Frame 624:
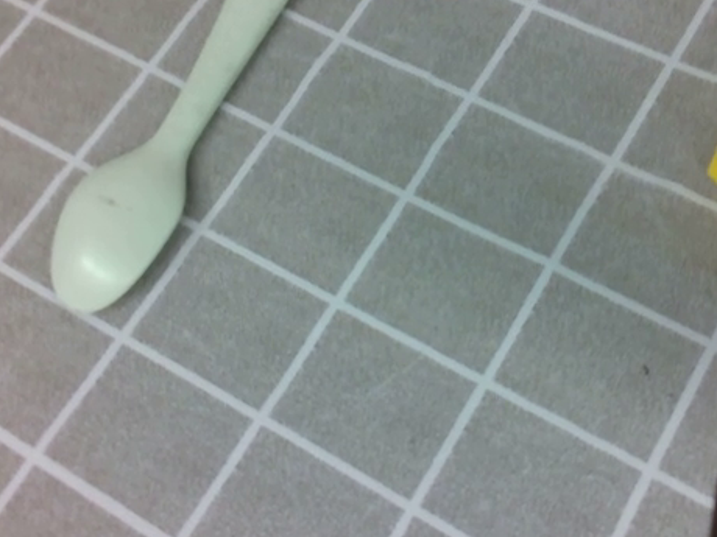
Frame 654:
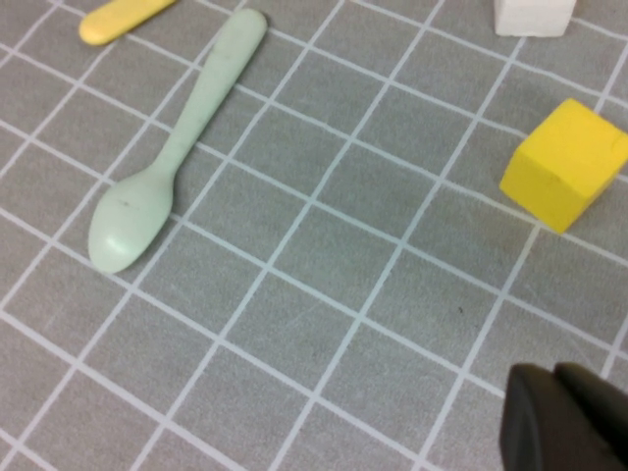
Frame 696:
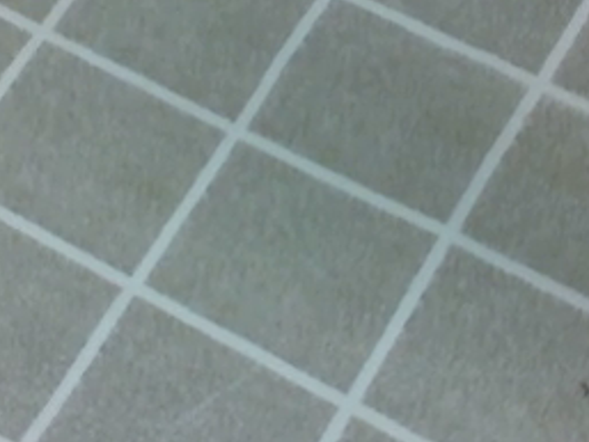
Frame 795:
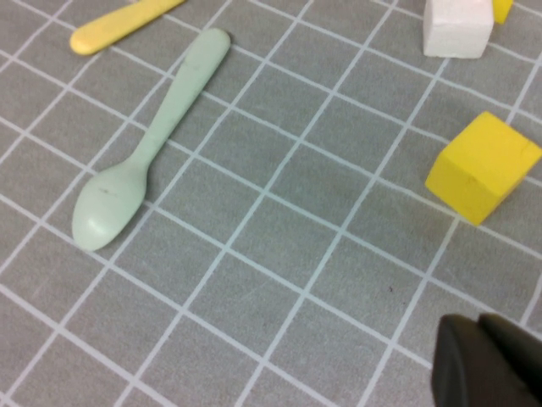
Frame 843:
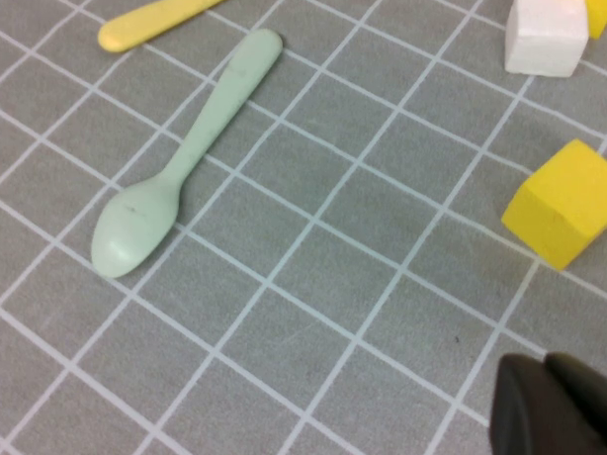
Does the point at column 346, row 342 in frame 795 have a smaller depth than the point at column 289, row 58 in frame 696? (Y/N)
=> Y.
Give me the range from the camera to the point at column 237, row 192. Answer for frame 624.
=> About 0.29 m.
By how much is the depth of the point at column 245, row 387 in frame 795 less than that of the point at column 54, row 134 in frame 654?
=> 0.06 m.
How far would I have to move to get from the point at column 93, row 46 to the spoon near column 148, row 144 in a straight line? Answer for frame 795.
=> About 0.08 m.
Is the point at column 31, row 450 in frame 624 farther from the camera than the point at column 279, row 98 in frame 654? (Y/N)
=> N.
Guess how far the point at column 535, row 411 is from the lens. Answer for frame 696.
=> About 0.26 m.
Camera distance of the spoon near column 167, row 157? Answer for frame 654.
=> About 0.29 m.
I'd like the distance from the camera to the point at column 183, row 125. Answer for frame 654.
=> About 0.30 m.
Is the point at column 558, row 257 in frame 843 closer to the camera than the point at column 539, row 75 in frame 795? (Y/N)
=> Y.
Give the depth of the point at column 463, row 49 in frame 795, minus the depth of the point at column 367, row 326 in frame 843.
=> 0.05 m.
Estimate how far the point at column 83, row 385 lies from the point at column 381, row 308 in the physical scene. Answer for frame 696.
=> About 0.06 m.
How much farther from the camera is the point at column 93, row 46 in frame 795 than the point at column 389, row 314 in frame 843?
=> 0.06 m.
